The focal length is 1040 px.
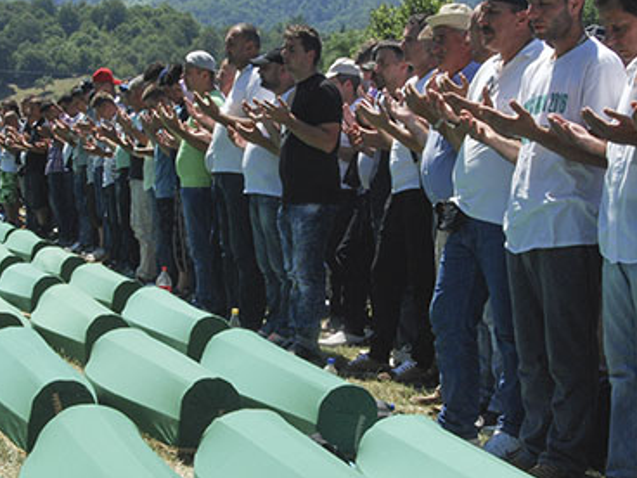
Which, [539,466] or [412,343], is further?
[412,343]

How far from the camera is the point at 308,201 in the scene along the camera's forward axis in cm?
663

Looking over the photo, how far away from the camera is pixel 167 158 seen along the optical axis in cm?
930

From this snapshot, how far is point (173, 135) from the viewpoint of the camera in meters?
8.85

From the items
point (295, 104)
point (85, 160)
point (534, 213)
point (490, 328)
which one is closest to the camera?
point (534, 213)

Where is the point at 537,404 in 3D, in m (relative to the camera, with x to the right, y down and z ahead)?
(0.98, 0.74, 4.69)

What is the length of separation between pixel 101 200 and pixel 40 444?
8.98 meters

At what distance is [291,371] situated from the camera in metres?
4.54

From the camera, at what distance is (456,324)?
204 inches

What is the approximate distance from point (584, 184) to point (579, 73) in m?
0.48

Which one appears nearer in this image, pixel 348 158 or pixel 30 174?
pixel 348 158

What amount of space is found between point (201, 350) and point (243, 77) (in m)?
2.78

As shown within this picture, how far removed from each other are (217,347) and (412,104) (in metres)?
1.54

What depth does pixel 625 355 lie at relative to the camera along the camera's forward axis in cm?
422

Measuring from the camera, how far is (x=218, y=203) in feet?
26.1

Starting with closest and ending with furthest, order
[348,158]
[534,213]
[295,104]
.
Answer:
1. [534,213]
2. [295,104]
3. [348,158]

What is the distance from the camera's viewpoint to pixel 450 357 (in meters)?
5.16

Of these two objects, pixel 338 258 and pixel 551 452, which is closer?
pixel 551 452

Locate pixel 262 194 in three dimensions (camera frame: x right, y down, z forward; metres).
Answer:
(-0.39, -0.31, 7.22)

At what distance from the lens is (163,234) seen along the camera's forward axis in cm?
972

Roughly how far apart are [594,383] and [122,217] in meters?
7.83

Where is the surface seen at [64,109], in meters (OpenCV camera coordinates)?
(-3.41, -1.73, 13.95)

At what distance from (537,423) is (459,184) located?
3.96 ft
